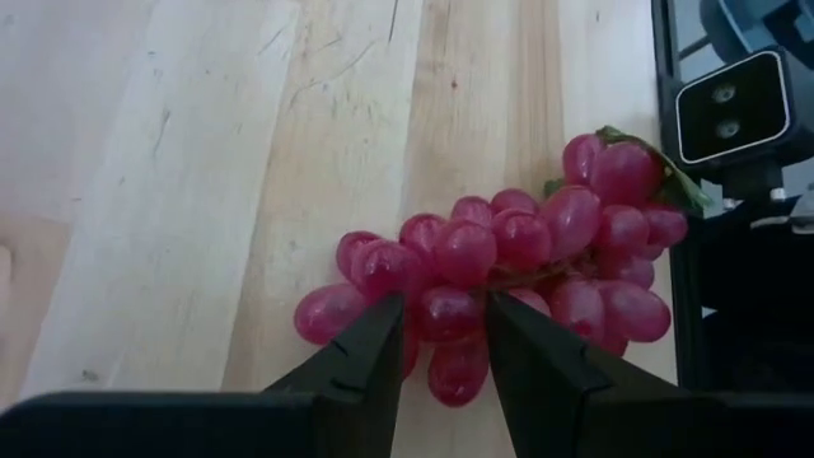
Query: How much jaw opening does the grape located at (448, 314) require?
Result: 16 millimetres
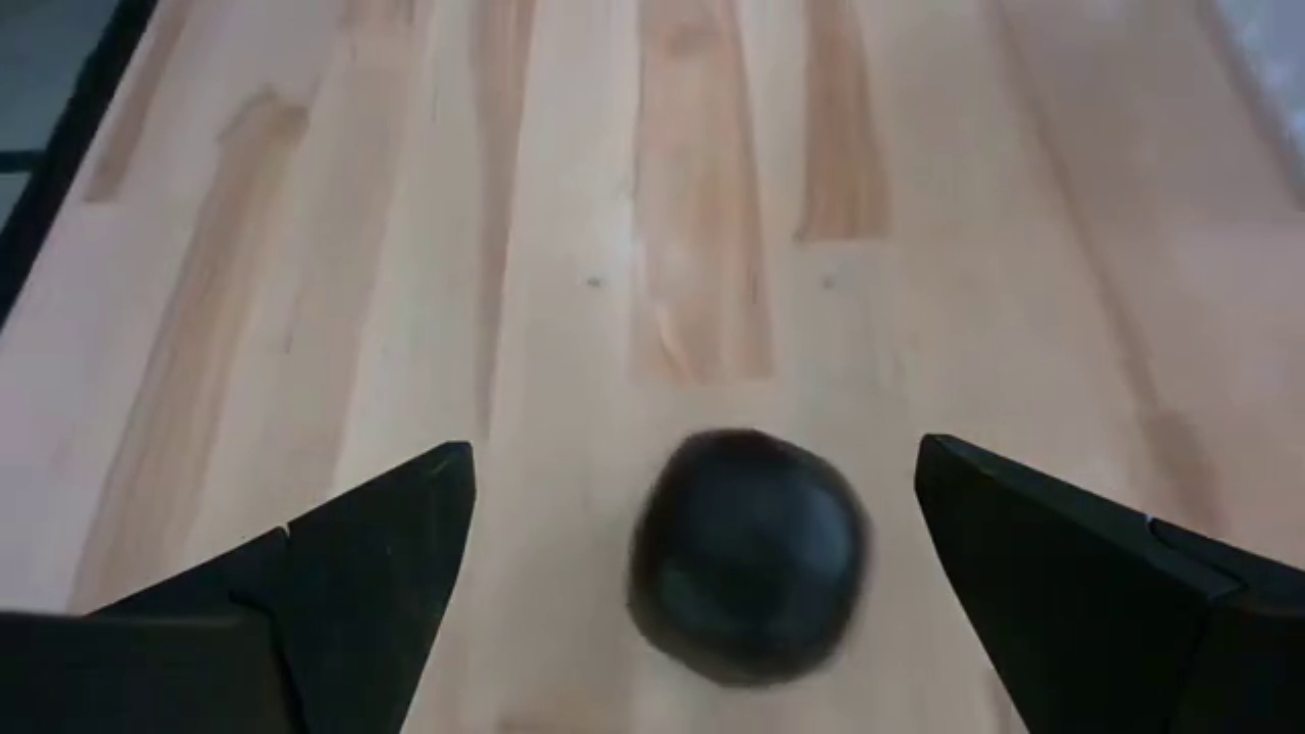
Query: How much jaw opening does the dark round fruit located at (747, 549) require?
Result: 50 millimetres
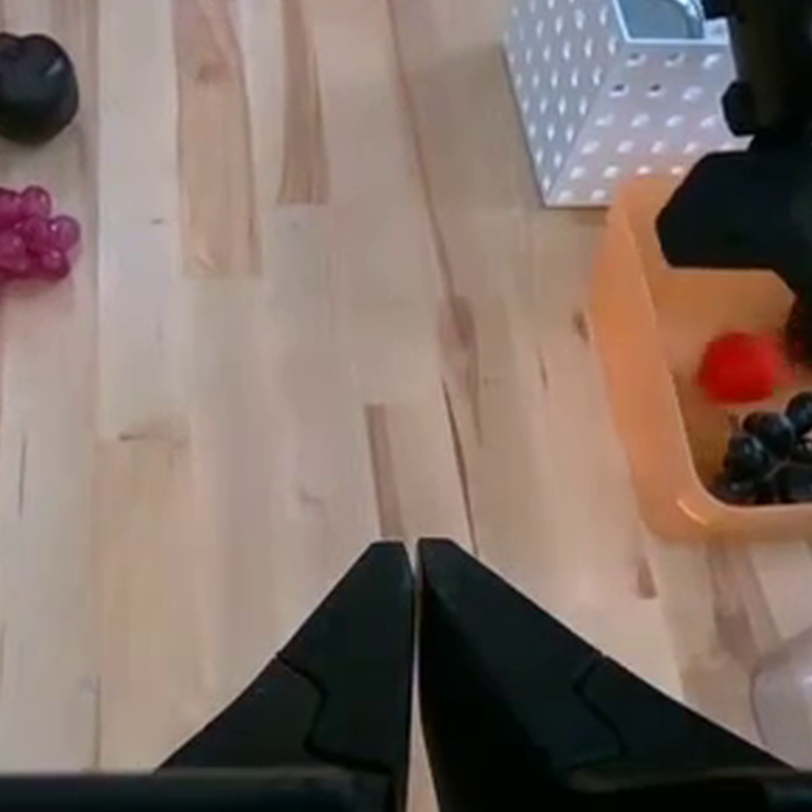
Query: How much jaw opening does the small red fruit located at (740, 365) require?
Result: 44 millimetres
